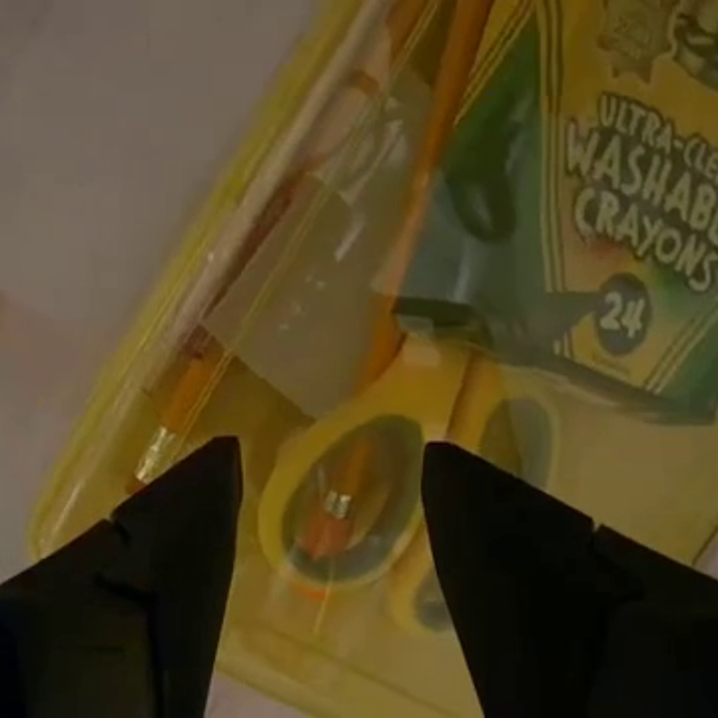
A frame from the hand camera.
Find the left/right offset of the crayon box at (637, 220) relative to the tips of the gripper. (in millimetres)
65 mm right

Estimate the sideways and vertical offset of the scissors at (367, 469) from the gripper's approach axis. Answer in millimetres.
12 mm right; 27 mm down

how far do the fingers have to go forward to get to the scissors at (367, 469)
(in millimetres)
~52 mm

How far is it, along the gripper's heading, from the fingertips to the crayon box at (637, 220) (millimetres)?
~42 mm

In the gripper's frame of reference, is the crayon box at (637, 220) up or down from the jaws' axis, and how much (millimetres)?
38 mm up

